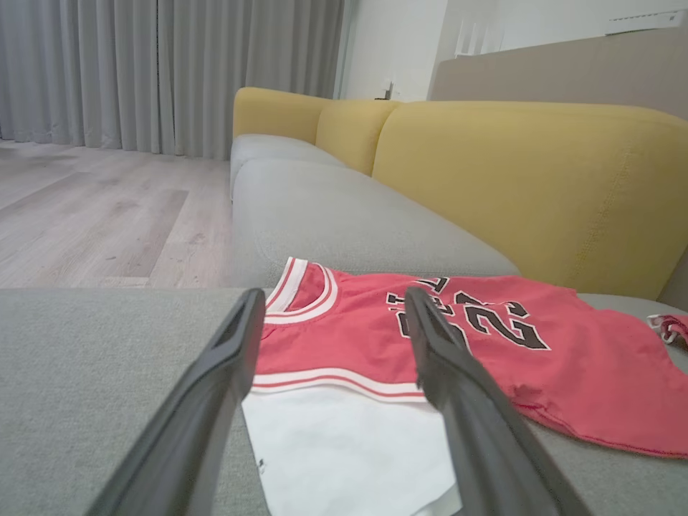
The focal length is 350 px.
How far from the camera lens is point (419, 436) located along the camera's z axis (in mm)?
211

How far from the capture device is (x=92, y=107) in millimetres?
2909

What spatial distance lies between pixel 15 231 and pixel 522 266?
170.5 cm

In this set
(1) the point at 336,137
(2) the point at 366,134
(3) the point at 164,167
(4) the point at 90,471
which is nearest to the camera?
(4) the point at 90,471

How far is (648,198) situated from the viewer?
0.637 metres

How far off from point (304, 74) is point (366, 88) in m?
1.012

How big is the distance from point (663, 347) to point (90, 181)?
8.296ft

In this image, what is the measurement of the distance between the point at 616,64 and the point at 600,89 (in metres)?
0.067

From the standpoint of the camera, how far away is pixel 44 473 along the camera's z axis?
0.535ft

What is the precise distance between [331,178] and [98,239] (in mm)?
931

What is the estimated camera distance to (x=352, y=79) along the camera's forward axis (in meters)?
2.930

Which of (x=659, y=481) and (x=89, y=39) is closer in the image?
(x=659, y=481)

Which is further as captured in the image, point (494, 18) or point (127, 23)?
point (127, 23)

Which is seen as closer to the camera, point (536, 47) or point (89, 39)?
point (536, 47)

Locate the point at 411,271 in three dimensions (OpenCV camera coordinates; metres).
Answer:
(0.119, 0.025, 0.619)

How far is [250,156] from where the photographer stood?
158.7 centimetres

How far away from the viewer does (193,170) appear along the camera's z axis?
268.0 cm

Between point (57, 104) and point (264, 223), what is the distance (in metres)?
3.301

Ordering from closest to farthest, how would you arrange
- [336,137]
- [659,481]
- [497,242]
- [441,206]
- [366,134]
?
[659,481], [497,242], [441,206], [366,134], [336,137]

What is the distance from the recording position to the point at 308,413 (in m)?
0.219

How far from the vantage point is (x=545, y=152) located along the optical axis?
75.6 cm

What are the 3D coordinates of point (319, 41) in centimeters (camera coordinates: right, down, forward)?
(-21.9, -198.3, 325.8)

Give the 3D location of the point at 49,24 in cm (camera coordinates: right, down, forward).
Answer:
(-229.1, -183.3, 261.3)
